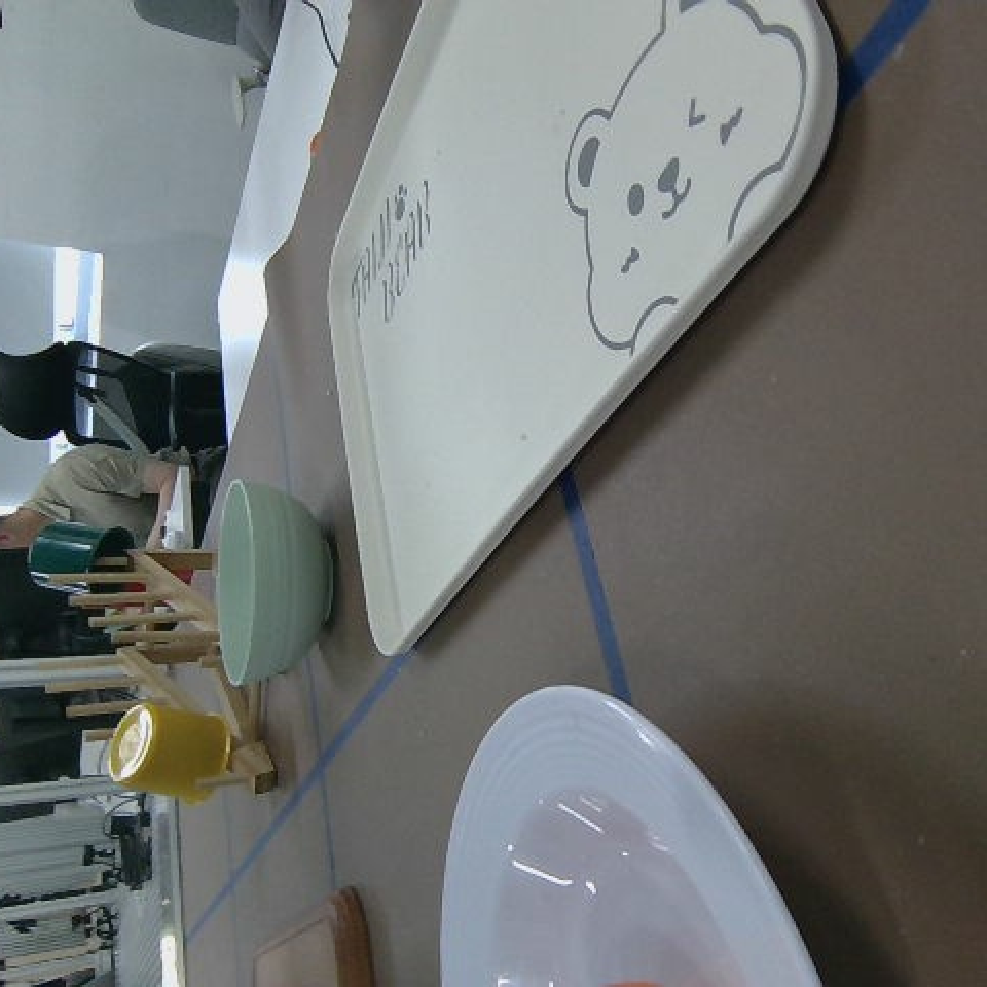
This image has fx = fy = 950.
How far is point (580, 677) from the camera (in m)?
0.336
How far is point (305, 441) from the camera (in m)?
0.705
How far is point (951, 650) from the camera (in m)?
0.199
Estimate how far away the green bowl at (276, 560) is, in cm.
60.6
